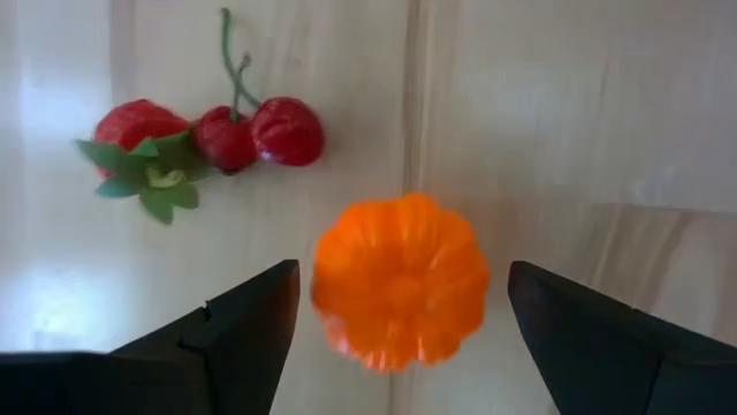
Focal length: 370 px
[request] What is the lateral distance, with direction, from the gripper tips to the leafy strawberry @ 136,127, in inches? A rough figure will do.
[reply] left by 3 inches
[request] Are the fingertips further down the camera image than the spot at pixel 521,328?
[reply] no
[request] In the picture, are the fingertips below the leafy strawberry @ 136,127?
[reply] yes
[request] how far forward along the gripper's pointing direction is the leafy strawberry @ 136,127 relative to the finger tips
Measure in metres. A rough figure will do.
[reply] about 0.02 metres
